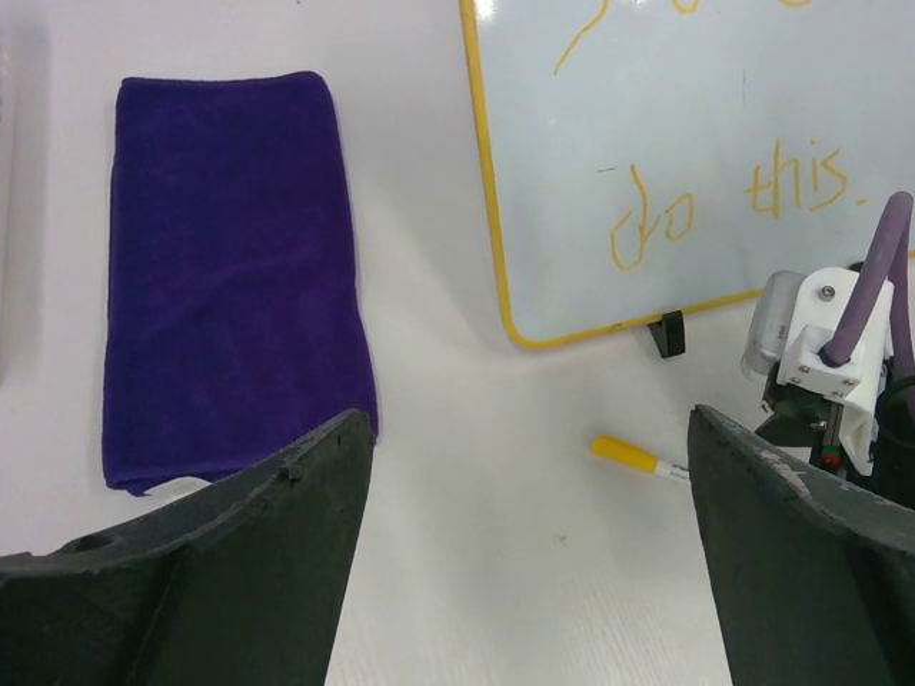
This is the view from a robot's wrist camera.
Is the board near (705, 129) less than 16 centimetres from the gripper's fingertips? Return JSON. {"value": false}
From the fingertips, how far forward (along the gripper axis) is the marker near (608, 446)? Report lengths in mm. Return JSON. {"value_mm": 115}
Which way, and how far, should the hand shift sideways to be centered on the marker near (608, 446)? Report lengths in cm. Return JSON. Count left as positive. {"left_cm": -4.8}
